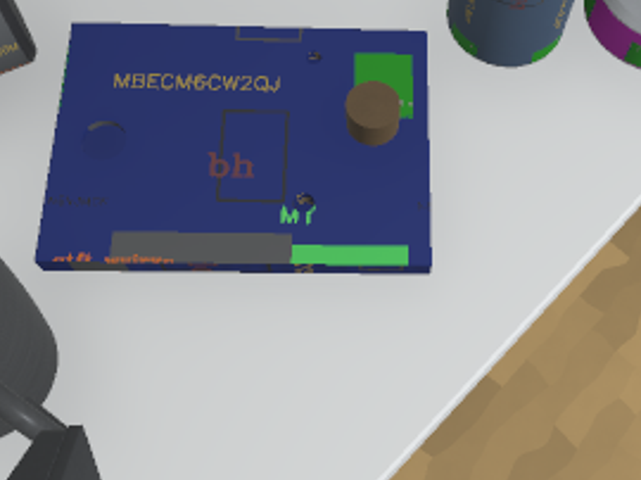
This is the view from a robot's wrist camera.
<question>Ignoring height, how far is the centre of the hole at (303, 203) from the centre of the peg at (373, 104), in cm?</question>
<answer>5.7</answer>
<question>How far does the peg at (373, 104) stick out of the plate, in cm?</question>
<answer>1.7</answer>
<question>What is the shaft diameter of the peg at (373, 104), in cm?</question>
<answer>2.7</answer>
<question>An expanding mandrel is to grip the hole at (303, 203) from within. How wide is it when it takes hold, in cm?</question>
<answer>1.1</answer>
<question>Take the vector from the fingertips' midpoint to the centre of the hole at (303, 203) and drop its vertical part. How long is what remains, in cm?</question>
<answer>16.7</answer>
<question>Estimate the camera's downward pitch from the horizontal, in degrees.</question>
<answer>67</answer>
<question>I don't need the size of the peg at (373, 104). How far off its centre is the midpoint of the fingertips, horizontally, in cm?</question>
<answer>20.9</answer>
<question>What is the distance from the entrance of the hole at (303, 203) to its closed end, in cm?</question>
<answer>1.1</answer>
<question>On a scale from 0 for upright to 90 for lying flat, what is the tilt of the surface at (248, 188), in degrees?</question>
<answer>90</answer>
